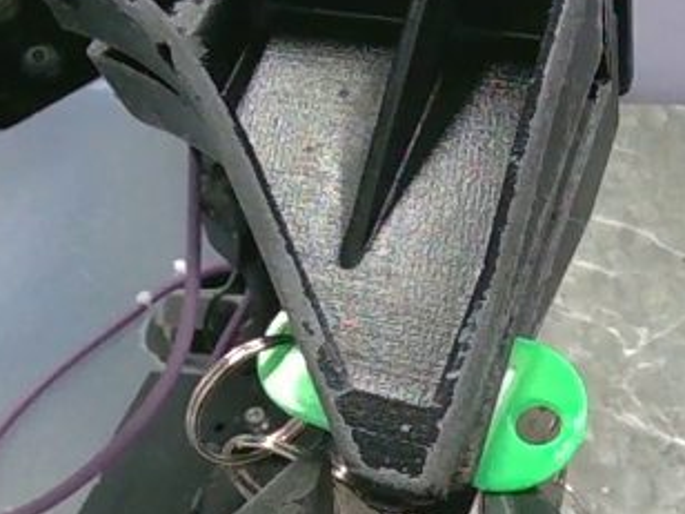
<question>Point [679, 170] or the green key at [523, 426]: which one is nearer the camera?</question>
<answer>the green key at [523, 426]</answer>
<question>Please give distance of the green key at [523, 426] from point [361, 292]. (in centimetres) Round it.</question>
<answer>~3 centimetres</answer>
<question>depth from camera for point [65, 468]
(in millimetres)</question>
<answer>~506 millimetres</answer>
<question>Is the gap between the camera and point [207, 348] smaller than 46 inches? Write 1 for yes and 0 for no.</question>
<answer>1</answer>
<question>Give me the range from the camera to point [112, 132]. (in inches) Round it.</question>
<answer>~31 inches</answer>
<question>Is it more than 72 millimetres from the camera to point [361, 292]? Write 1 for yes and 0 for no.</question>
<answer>1</answer>
